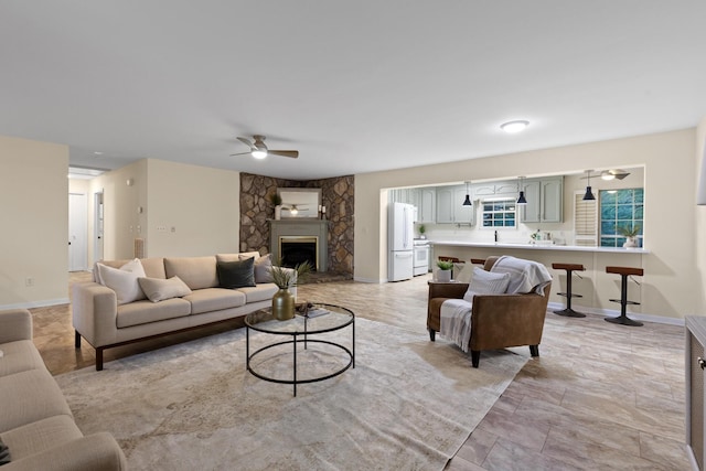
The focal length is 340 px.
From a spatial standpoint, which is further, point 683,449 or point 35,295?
point 35,295

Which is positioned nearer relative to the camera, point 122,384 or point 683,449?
point 683,449

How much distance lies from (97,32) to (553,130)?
4.57 m

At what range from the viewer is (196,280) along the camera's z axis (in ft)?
13.0

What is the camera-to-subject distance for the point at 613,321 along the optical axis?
4387mm

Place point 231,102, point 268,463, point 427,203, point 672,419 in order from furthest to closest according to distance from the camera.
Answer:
point 427,203, point 231,102, point 672,419, point 268,463

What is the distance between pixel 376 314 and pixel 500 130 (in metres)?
2.88

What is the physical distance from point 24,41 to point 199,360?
269 centimetres

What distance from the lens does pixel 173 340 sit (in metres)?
3.58

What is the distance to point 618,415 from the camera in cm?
221

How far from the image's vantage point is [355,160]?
6.12 metres

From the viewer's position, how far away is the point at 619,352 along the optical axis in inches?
131

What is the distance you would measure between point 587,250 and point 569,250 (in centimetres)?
24

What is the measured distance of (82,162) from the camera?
6.49 m

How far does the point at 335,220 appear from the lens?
8.25 metres

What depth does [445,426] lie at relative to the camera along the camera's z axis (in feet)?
6.77

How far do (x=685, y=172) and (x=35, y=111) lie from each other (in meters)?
7.53

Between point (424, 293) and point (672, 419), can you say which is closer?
point (672, 419)

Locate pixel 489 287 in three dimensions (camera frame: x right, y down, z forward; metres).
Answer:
(1.34, 0.51, 3.30)

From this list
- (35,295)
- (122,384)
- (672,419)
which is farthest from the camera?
(35,295)

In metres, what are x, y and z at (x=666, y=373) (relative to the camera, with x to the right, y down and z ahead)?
(2.66, 1.17, 2.84)

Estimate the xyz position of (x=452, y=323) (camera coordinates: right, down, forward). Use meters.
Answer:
(0.94, 0.83, 3.18)

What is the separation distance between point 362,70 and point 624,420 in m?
3.05
